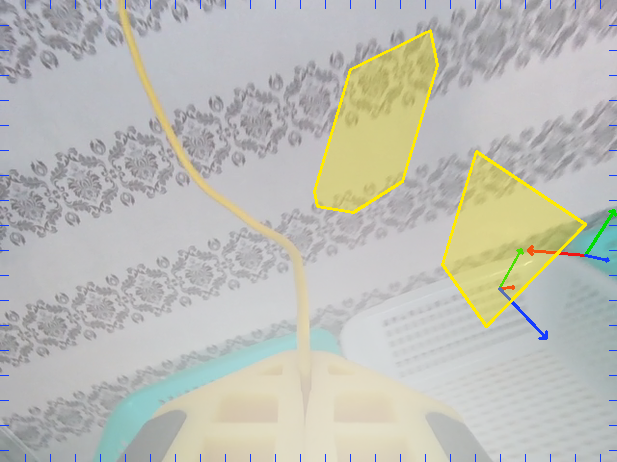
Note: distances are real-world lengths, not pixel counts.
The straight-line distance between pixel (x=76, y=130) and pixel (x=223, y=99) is 5.4 inches.
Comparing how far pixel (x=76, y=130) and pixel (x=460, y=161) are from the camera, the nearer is pixel (x=76, y=130).
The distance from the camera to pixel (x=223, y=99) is 13.9 inches.
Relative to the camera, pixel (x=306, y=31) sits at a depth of 13.3 inches.
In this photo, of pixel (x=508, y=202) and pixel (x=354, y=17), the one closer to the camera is pixel (x=354, y=17).
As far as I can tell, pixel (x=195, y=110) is 13.9 inches from the camera.
